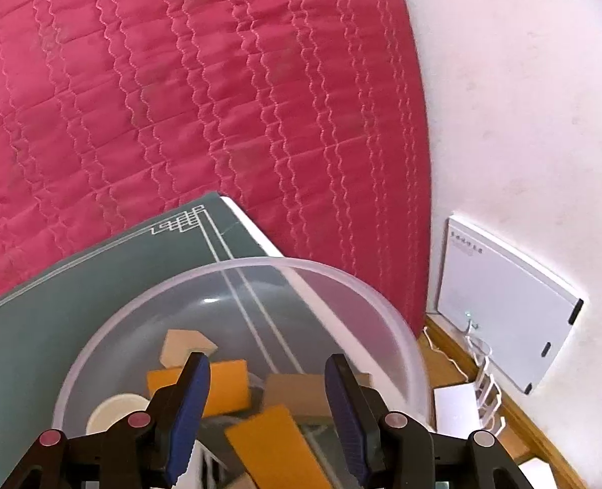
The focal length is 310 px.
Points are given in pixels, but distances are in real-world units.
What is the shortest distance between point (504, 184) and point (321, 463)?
25.58 inches

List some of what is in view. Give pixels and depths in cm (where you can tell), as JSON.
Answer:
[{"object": "clear plastic bowl", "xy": [390, 336]}, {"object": "white wall", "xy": [541, 140]}, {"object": "white box", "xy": [506, 336], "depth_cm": 63.9}, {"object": "orange block", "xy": [280, 462], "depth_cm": 11.3}]

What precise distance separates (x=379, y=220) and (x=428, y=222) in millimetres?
190

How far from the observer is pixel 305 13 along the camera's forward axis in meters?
0.44

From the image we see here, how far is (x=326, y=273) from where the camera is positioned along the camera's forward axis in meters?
0.21

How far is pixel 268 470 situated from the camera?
0.11 m

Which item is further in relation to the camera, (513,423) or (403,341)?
(513,423)

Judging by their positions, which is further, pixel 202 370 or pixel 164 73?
pixel 164 73

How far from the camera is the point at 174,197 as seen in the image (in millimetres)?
473

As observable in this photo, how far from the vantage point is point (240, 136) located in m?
0.48

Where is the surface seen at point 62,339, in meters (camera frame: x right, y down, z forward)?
(-0.249, 0.094, 0.242)

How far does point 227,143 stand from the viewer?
47.9 centimetres

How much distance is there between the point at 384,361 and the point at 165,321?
0.540 ft

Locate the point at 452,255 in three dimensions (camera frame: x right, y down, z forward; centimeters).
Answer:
(41.4, 2.0, 77.4)

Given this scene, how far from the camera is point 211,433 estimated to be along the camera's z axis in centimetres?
14.8

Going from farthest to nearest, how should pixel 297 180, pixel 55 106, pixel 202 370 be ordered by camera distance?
pixel 297 180, pixel 55 106, pixel 202 370

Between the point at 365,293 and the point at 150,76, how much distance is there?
1.420 feet

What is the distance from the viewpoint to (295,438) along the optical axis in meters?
0.12
